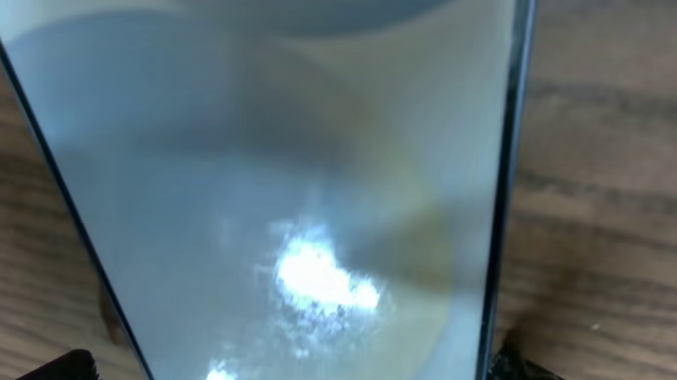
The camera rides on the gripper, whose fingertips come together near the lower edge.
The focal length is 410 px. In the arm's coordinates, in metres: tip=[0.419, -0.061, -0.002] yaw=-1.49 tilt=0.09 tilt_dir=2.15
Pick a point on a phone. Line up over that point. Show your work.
Phone: pixel (275, 134)
Going straight down, the gripper lands at: (297, 363)
Gap right in the picture ≈ -0.004 m
Gap up in the picture ≈ 0.054 m
Picture right, in the arm's axes = (cos(yaw), sin(yaw)) = (cos(-1.49), sin(-1.49)) = (0.081, -0.997)
Picture up, in the arm's axes = (-sin(yaw), cos(yaw)) = (0.997, 0.081)
Move = gap right * picture right + gap up * picture up = -0.004 * (0.081, -0.997) + 0.054 * (0.997, 0.081) = (0.054, 0.008) m
Target = tip + move = (0.419, -0.061) + (0.054, 0.008) = (0.473, -0.053) m
Distance to move = sqrt(0.054^2 + 0.008^2) = 0.055 m
Lined up already (within 0.02 m)? 0.055 >= 0.02, so no
